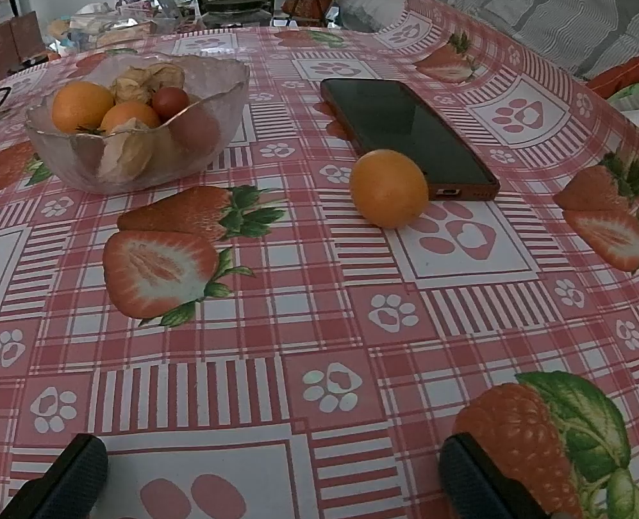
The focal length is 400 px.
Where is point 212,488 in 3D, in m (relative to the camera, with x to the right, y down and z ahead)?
(-0.029, 0.064, 0.094)

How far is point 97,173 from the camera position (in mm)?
163

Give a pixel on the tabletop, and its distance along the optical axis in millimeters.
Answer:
(282, 338), 134 millimeters

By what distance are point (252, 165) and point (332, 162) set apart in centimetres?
4.4

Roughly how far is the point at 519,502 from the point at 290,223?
0.14 meters

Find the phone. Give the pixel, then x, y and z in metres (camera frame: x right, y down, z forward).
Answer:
(407, 136), at (0.056, -0.078, 0.237)

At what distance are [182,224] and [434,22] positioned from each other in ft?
1.36

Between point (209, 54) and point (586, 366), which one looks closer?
point (586, 366)

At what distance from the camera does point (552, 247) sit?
189 millimetres

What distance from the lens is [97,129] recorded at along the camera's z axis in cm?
18.6

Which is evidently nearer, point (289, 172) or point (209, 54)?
point (289, 172)

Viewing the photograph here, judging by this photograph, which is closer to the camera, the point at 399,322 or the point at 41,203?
the point at 399,322

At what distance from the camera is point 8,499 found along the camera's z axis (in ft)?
0.26

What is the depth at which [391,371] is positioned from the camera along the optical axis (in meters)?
0.13

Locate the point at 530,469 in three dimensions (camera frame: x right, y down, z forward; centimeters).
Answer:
(7.4, 6.6, 10.5)

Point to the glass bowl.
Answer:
(138, 123)

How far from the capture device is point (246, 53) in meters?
0.39

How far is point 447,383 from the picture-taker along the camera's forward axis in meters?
0.13

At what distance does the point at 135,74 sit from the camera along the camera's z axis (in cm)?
19.8

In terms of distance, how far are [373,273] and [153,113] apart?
0.15 meters
